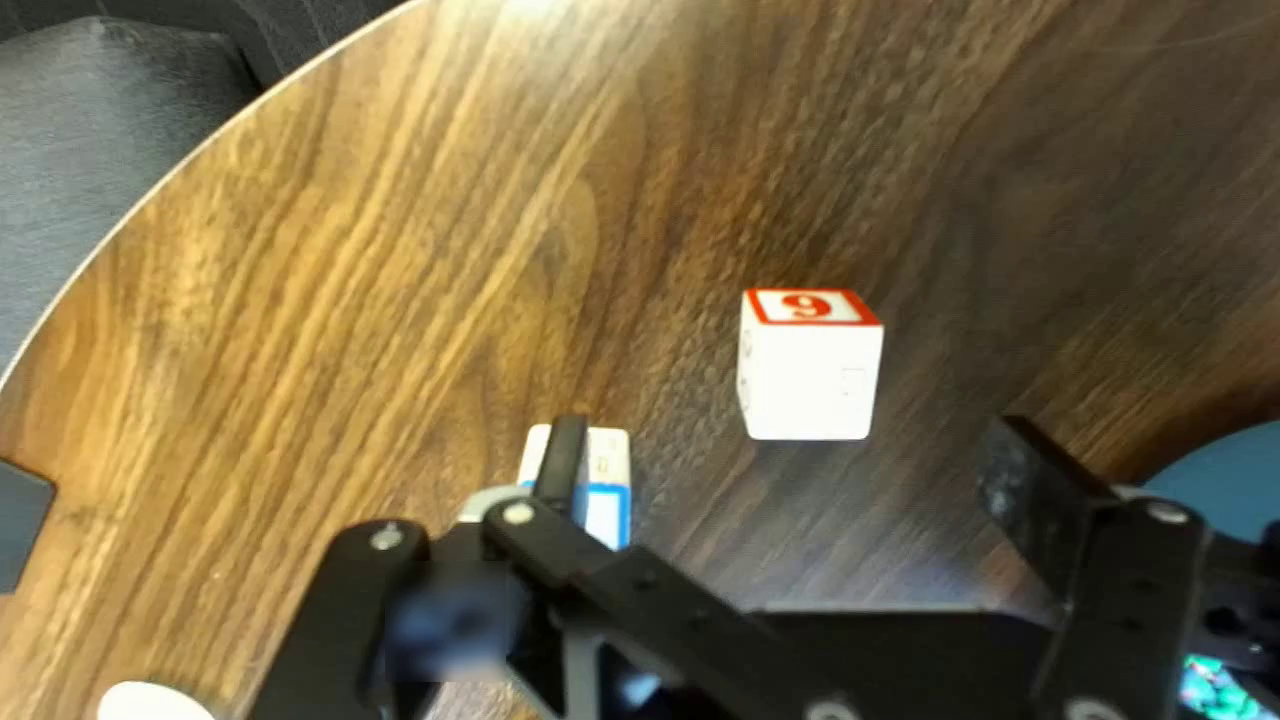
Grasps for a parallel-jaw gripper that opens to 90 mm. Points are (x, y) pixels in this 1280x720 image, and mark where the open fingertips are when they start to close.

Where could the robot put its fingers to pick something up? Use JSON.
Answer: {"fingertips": [[697, 347], [890, 346]]}

